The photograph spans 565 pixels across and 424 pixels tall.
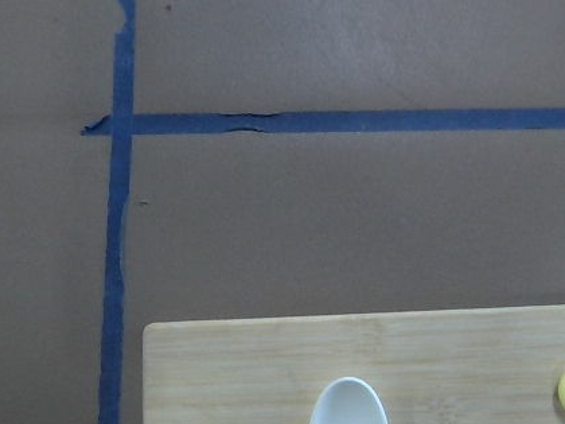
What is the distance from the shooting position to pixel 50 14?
30.1 cm

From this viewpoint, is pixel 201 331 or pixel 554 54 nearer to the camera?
pixel 201 331

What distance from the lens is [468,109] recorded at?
28.6 centimetres

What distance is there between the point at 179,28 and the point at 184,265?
11.2 centimetres

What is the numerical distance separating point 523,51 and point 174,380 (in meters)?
0.21

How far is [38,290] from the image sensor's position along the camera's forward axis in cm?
27.8

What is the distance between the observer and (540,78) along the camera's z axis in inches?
11.34

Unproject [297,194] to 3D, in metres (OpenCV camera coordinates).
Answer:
(0.007, -0.008, 0.282)

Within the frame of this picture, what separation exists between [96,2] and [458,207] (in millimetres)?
195

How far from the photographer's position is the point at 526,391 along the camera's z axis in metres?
0.25

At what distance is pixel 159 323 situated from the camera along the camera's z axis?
0.857 ft

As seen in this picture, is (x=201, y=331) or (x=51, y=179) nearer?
(x=201, y=331)

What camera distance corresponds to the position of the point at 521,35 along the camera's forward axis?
29.2 centimetres

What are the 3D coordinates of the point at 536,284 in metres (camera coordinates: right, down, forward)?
(0.110, 0.032, 0.271)

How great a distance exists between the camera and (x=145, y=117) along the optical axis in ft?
0.95

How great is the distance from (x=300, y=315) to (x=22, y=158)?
0.485 ft

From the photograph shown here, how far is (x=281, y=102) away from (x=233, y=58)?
31mm

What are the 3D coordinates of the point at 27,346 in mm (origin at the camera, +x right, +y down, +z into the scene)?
(-114, 60, 273)

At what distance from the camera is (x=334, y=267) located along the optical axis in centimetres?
27.5

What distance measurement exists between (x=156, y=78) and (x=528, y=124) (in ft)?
0.56

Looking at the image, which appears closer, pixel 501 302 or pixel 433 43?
pixel 501 302
